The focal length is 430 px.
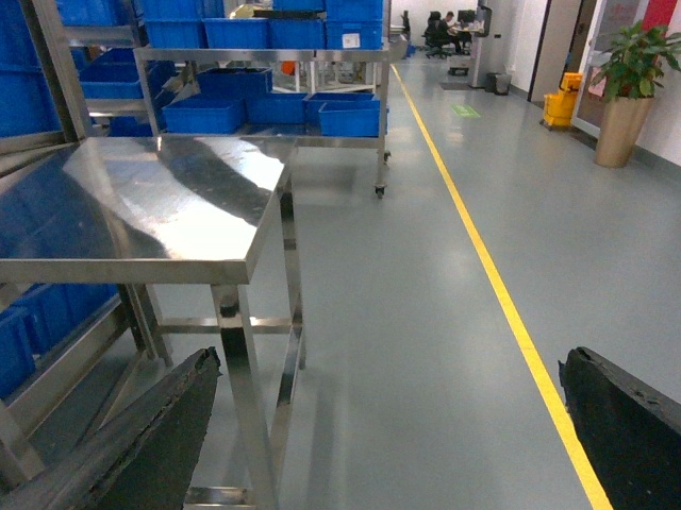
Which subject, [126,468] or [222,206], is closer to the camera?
[126,468]

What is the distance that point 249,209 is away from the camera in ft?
2.27

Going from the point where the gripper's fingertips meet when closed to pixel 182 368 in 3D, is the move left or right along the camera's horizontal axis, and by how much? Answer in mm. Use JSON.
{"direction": "left", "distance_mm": 44}

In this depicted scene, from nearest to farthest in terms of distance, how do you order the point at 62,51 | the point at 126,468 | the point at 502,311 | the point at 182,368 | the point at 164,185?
the point at 126,468 < the point at 182,368 < the point at 164,185 < the point at 62,51 < the point at 502,311

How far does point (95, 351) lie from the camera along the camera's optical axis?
122.0 cm

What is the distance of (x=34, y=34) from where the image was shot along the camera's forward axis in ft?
3.09

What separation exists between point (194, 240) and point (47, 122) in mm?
765

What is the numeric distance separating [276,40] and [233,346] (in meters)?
2.40

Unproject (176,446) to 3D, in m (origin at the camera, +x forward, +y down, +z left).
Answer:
(0.079, 0.034, 0.032)

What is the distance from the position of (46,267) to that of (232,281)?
0.24 meters

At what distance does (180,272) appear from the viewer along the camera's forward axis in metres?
0.55

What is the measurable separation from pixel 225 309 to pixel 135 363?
977 mm

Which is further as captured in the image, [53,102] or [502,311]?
[502,311]

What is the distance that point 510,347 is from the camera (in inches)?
61.78

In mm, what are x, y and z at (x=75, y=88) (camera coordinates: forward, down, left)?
(1028, -425, 658)

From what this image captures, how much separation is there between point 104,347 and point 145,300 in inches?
7.01

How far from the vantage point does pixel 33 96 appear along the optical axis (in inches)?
39.56

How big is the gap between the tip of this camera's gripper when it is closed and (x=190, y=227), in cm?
58.6

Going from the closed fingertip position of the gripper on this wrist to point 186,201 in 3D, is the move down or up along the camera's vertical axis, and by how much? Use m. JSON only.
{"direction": "up", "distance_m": 0.130}

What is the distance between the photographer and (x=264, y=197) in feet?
2.42

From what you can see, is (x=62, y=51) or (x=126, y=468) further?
(x=62, y=51)

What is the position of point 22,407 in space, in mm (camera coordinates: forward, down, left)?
(984, 332, 749)

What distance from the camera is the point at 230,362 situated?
0.65m

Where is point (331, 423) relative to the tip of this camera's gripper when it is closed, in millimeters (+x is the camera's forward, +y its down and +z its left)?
(1173, 454, 57)

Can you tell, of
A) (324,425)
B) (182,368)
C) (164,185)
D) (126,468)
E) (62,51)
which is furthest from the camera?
(324,425)

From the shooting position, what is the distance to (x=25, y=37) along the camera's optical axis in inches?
38.26

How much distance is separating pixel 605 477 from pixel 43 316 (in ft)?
4.34
